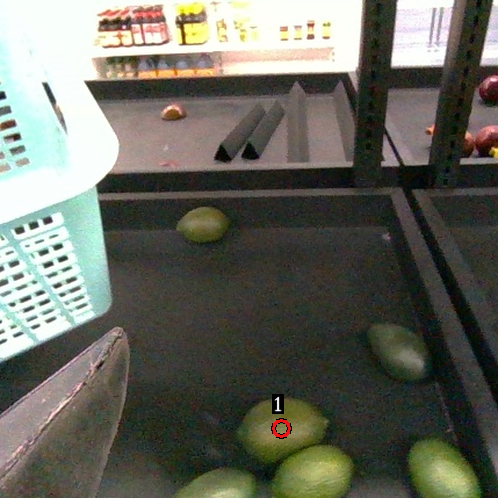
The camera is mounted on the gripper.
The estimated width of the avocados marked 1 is 6.3 cm.
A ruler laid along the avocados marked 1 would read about 9.2 cm.
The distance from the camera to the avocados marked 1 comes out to 49.4 cm.
